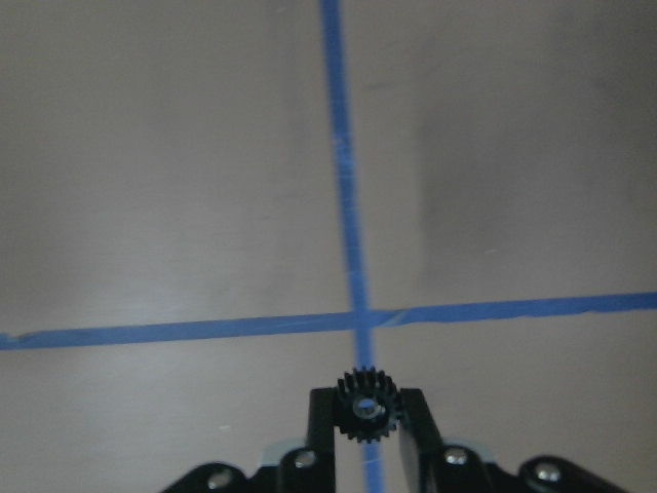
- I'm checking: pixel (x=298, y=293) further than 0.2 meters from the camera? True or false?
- True
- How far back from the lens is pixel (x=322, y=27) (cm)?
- 23.2 centimeters
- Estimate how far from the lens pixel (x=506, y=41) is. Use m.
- 0.233 meters
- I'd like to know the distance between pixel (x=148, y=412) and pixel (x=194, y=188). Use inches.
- 5.1 inches
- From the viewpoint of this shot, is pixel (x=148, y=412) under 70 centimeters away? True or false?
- True
